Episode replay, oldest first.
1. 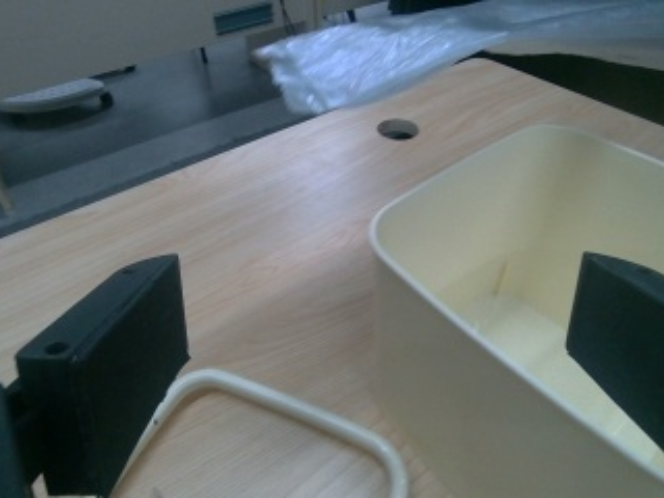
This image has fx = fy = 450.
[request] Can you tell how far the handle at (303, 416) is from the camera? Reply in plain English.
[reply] It's 28.0 centimetres away.
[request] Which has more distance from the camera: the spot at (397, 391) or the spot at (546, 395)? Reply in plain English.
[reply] I'd go with the spot at (397, 391).
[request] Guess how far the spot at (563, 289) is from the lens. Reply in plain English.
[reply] That's 31.0 centimetres.
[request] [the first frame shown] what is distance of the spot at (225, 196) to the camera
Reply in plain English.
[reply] About 44.8 centimetres from the camera.
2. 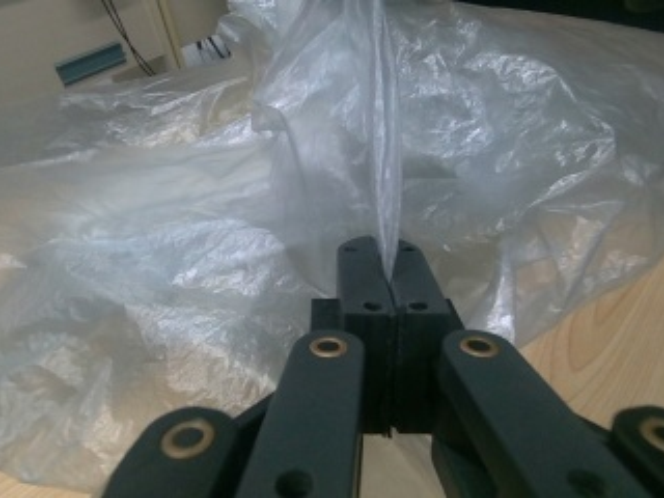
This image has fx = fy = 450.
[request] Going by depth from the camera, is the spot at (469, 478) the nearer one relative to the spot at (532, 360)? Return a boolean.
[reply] True
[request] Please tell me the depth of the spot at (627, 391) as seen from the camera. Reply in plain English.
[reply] Maybe 24.3 centimetres.
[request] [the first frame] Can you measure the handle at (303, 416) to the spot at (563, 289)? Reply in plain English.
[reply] My estimate is 19.5 centimetres.
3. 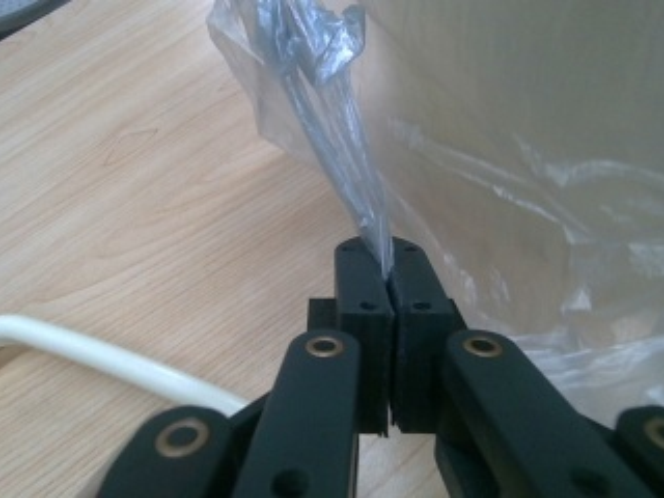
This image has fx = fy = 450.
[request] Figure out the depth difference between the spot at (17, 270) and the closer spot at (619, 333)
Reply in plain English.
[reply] Roughly 8.4 centimetres farther from the camera.
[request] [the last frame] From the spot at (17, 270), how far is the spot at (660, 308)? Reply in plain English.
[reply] I get 23.6 centimetres.
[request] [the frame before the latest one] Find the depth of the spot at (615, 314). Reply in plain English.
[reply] I'd estimate 27.9 centimetres.
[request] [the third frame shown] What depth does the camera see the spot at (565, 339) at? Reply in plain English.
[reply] It's 11.8 centimetres away.
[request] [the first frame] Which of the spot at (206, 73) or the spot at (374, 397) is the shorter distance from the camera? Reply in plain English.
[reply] The spot at (374, 397) is nearer.
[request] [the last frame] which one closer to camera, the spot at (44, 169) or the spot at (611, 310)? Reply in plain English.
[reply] The spot at (611, 310).
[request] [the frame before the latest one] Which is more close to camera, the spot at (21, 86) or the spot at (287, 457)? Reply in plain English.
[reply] The nearer one is the spot at (287, 457).
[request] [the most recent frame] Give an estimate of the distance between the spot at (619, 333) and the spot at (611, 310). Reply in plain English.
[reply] I'd say 0.7 centimetres.
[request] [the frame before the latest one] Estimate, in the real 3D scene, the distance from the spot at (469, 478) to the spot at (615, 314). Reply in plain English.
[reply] It's about 26.4 centimetres.
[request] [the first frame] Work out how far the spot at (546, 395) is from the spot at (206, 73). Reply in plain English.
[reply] Looks like 215.6 centimetres.
